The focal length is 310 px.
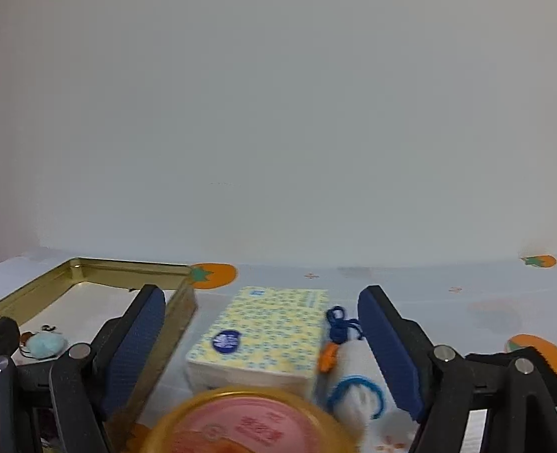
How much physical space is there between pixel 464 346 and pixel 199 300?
0.314 m

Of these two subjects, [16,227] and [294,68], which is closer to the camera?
[294,68]

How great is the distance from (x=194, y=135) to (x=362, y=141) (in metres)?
0.232

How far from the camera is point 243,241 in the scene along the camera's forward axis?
45.1 centimetres

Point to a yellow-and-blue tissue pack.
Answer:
(267, 338)

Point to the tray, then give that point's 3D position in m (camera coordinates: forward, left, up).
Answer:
[57,288], at (0.338, 0.302, -0.091)

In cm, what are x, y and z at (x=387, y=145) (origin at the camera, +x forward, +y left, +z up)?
(38.7, -14.9, 10.7)

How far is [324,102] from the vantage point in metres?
0.375

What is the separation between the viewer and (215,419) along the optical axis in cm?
14.3

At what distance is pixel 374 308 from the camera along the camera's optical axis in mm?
97

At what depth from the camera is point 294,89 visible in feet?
1.222

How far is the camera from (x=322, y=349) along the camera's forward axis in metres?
0.221

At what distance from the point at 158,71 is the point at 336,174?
30.0cm

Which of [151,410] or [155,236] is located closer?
[151,410]

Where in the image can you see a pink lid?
(247, 448)

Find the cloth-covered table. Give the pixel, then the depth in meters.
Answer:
[482,293], 0.341 meters

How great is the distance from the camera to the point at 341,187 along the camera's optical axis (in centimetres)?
41.2

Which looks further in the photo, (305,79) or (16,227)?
(16,227)

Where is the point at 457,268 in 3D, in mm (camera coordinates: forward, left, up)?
(422, -282, -69)

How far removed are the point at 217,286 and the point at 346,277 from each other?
7.06 inches

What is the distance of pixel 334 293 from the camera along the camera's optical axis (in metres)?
0.380
